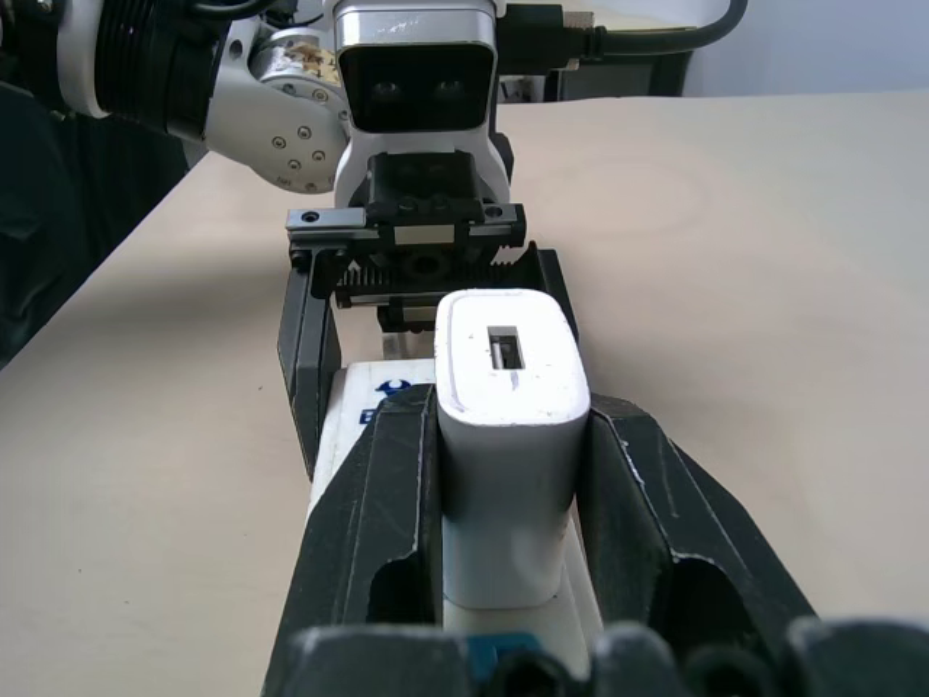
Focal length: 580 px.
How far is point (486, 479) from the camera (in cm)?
8.4
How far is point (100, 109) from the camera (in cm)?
22.7
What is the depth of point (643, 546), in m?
0.06
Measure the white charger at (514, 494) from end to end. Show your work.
Physical size ≈ 5.7 cm
Opposite edges: (509, 291), (518, 607)
Size in pixels = √((518 − 509)² + (607 − 291)²) = 316 px
